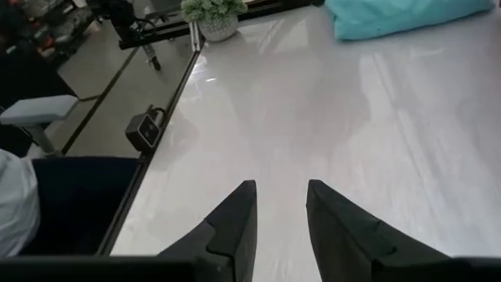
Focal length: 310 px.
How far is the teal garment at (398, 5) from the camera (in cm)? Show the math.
Actual span ≈ 28.1 cm
Edge pixels: (327, 5), (493, 5)
Span in pixels = 493 - 327 = 166 px
Depth = focal length × actual span / span in pixels = 310 × 28.1 / 166 = 52.5 cm
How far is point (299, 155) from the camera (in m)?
0.429
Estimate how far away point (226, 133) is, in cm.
50.8
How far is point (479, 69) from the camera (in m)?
0.443
